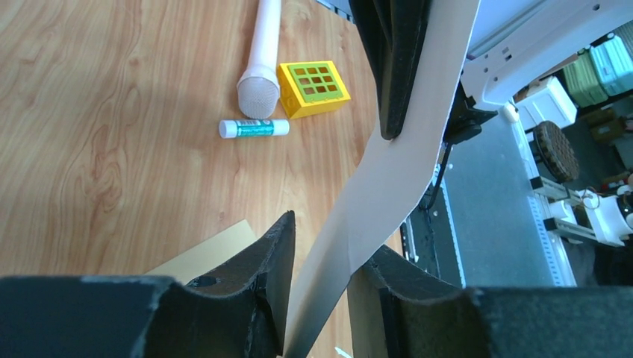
How much further from the lens than the point at [527, 223] is the point at [613, 62]? [cm] No need to be exact.
Answer:
approximately 234 cm
Checking: how far is the point at [209, 93] from my camera right now? [cm] No need to be exact.
Answer:
approximately 37 cm
Could you work out the distance between the point at [101, 241] and the point at [613, 62]? [cm] No need to be exact.
Answer:
approximately 426 cm
Find the real distance, not the image one, between the point at [209, 93] and the point at [605, 230]. [cm] No need to be exact.
Answer:
approximately 109 cm
what is distance of the point at [484, 32] to the camera
[cm] No need to be exact.
Answer:
approximately 41 cm
How far do you reckon the point at [484, 32] is from the point at [60, 209]? [cm] No need to be exact.
Answer:
approximately 49 cm
